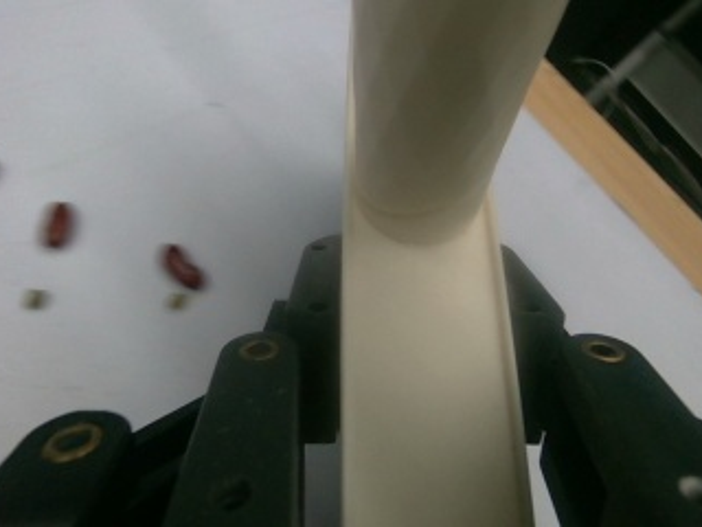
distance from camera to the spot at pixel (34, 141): 14.7 cm
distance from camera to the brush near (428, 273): 8.5 cm
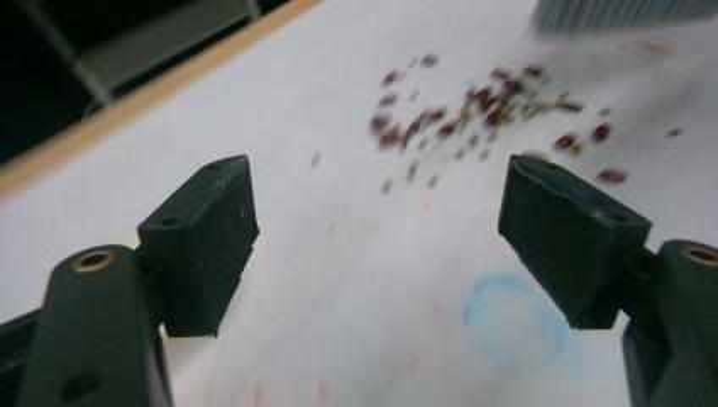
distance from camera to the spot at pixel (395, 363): 17.8 cm
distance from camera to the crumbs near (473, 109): 29.1 cm
